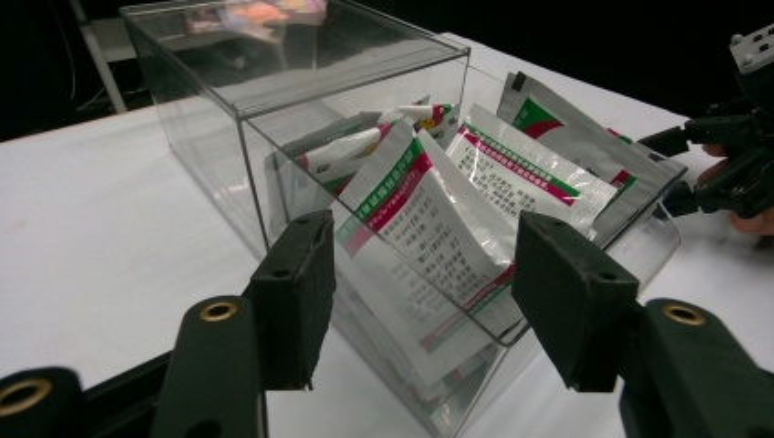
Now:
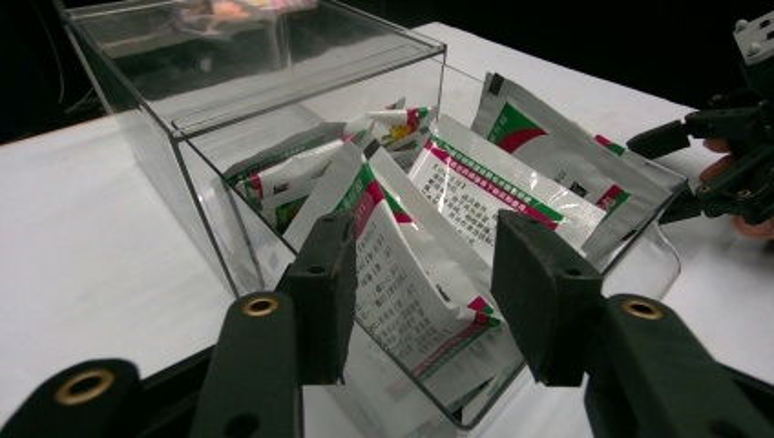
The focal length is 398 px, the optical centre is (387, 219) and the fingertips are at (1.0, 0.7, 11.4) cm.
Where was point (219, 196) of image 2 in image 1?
[269, 174]
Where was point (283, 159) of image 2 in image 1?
[326, 143]
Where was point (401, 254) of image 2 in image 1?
[447, 213]
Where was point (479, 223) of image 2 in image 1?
[505, 198]
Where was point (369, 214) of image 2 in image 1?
[418, 181]
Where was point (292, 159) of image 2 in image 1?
[336, 142]
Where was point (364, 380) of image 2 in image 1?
[400, 335]
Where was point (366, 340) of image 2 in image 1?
[408, 293]
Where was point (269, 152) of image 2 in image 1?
[314, 135]
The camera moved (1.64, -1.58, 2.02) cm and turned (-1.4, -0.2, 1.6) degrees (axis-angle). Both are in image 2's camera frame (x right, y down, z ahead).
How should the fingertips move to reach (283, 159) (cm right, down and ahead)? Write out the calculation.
Match in image 1: (326, 143)
Lens distortion: small
With the camera's turn undone = (326, 143) rotated by (1.4, 0.2, -1.6) degrees = (325, 135)
Shift in x = 325 - 283 = 42 px
Pixels from centre = 325 - 387 = -62 px
Depth = (focal length * move right - pixels from centre * move ahead) / shift = (398 * 1.64 - (-62) * 2.02) / 42 = (652.72 - (-125.24)) / 42 = 777.96 / 42 = 18.5 cm
Right of the camera = (x - centre x) * depth / focal length = (283 - 387) * 18.5 / 398 = -4.8 cm
Down from the camera = (y - centre y) * depth / focal length = (159 - 219) * 18.5 / 398 = -2.8 cm
Offset = (right, down, depth) - fingertips = (-4.8, -2.8, 18.5) - (1.0, 0.7, 11.4) = (-5.8, -3.5, 7.1) cm
Between the fingers? no
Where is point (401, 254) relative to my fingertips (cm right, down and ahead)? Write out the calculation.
Match in image 1: (447, 213)
Lens distortion: small
With the camera's turn undone = (447, 213) rotated by (1.4, 0.2, -1.6) degrees = (448, 202)
Shift in y = 202 - 254 = -52 px
Pixels from centre = 202 - 219 = -17 px
Depth = (focal length * move down - pixels from centre * move ahead) / shift = (398 * (-1.58) - (-17) * 2.02) / (-52) = (-628.84 - (-34.34)) / (-52) = -594.5 / (-52) = 11.4 cm
Right of the camera = (x - centre x) * depth / focal length = (401 - 387) * 11.4 / 398 = 0.4 cm
Down from the camera = (y - centre y) * depth / focal length = (254 - 219) * 11.4 / 398 = 1.0 cm
Offset = (right, down, depth) - fingertips = (0.4, 1.0, 11.4) - (1.0, 0.7, 11.4) = (-0.6, 0.3, 0.0) cm
Between the fingers? yes
